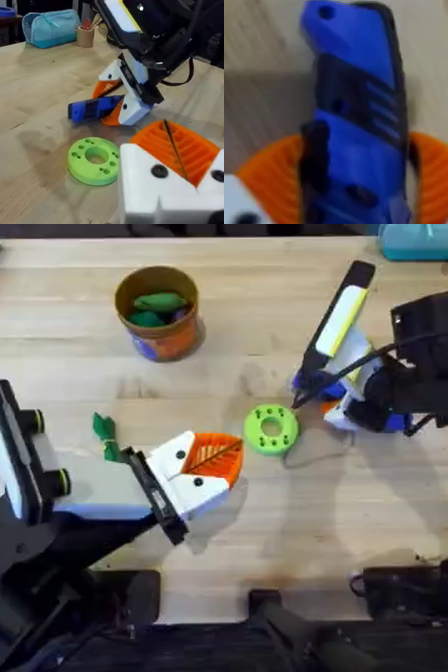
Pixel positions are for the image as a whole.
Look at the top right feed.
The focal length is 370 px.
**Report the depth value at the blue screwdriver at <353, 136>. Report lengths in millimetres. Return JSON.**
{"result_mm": 174}

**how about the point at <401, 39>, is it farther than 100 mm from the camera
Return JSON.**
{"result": true}

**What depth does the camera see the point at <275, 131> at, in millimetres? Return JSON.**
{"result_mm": 193}

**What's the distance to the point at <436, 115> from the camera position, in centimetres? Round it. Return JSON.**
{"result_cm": 22}

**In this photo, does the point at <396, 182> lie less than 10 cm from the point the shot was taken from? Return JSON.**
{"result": false}

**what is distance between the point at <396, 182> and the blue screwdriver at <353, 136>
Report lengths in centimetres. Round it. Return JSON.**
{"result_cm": 3}

